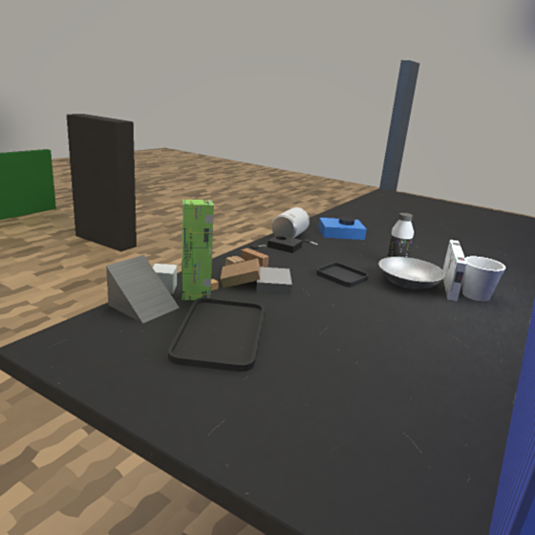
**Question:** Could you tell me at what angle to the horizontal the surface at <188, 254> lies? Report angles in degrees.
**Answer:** 90

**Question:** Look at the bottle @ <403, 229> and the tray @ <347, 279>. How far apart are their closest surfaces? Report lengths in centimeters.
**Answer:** 11.4

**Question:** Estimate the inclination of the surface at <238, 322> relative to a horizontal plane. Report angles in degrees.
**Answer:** 0

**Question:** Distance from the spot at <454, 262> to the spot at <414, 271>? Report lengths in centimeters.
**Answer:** 12.3

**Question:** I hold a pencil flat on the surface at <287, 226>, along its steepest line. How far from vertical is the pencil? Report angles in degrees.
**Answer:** 0

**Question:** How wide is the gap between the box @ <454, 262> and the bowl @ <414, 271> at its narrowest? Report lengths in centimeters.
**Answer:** 0.8

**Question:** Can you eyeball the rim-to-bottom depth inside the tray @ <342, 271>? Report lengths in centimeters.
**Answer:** 1.0

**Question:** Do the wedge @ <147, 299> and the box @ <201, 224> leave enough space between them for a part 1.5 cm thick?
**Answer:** Yes.

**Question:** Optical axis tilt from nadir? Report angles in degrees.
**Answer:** 68

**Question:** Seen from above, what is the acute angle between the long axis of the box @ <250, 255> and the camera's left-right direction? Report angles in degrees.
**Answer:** 41

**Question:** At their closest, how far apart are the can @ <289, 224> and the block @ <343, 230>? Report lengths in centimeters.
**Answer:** 4.4

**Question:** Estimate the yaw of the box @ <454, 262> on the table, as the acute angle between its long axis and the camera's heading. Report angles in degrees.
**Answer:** 14

